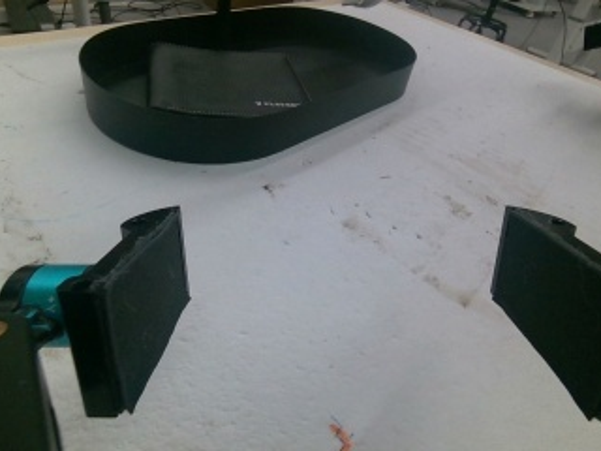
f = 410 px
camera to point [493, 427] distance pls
I'd estimate 15.1 cm.
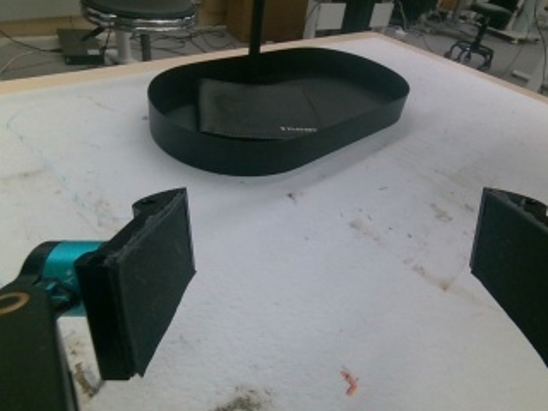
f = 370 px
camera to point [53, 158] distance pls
I'd estimate 27.4 cm.
